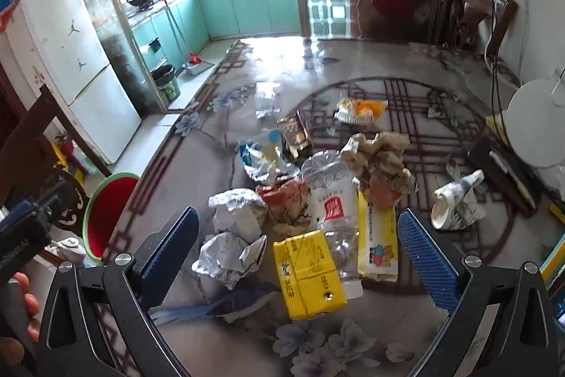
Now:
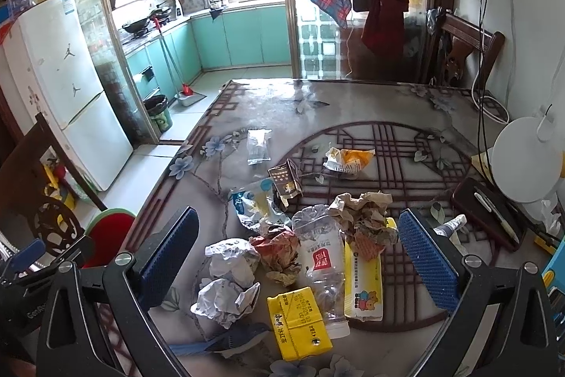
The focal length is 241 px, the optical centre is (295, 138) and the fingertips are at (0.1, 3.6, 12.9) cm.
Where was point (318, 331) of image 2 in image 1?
[331, 283]
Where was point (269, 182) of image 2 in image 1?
[277, 132]
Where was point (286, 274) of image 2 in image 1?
[295, 226]
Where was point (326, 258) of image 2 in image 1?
[338, 206]
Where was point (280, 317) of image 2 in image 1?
[288, 265]
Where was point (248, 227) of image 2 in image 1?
[255, 179]
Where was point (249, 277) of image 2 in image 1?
[255, 230]
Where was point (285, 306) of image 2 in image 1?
[293, 253]
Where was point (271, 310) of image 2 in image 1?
[277, 258]
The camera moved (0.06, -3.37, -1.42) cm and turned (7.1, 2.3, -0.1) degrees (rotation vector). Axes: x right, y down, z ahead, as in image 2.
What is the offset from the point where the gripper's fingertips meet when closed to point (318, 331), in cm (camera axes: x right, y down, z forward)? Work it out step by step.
In image 1: (331, 283)
Lens distortion: too large to triangulate
Depth by eye ≈ 13.2 cm
Right of the camera ≈ 1.7 cm
Down from the camera ≈ 13.9 cm
Offset = (right, down, depth) - fingertips = (1.7, 13.9, 13.2) - (0.1, 3.6, 12.9) = (1.6, 10.3, 0.3) cm
Between the fingers? no
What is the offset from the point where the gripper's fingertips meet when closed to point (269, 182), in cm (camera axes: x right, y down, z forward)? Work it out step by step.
In image 1: (277, 132)
Lens distortion: small
Without the rotation = (277, 132) rotated by (-7.1, -2.3, 0.1) degrees = (267, 162)
Parallax in y = 162 - 182 = -20 px
Pixels from centre = 162 - 138 = 24 px
Depth = (focal length × move down - pixels from centre × move ahead) / parallax = (241 × (-3.37) - 24 × (-1.42)) / (-20) = (-812.17 - (-34.08)) / (-20) = -778.09 / (-20) = 38.9 cm
Right of the camera = (x - centre x) × depth / focal length = (269 - 295) × 38.9 / 241 = -4.2 cm
Down from the camera = (y - centre y) × depth / focal length = (182 - 138) × 38.9 / 241 = 7.1 cm
Offset = (right, down, depth) - fingertips = (-4.2, 7.1, 38.9) - (0.1, 3.6, 12.9) = (-4.3, 3.5, 26.0) cm
Between the fingers? no
